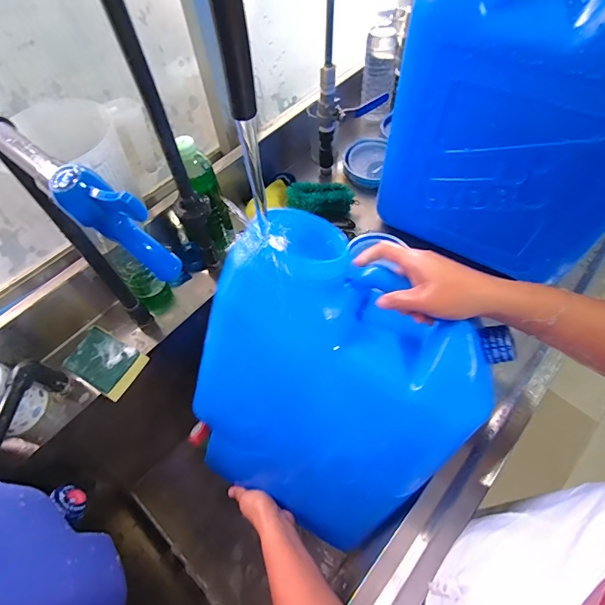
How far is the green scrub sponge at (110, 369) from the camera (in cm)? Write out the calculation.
Edges: (78, 344), (133, 382)
Physical span across the view ≈ 10.0 cm
Span in pixels = √((133 − 78)² + (382 − 344)²) = 67 px
Focal length ≈ 380 px
Distance = focal length × physical span / span in pixels = 380 × 10.0 / 67 = 56.7 cm
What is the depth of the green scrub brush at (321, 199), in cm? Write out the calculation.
Edges: (287, 200), (355, 202)
Physical span across the view ≈ 12.8 cm
Span in pixels = √((355 − 287)² + (202 − 200)²) = 68 px
Distance = focal length × physical span / span in pixels = 380 × 12.8 / 68 = 71.5 cm
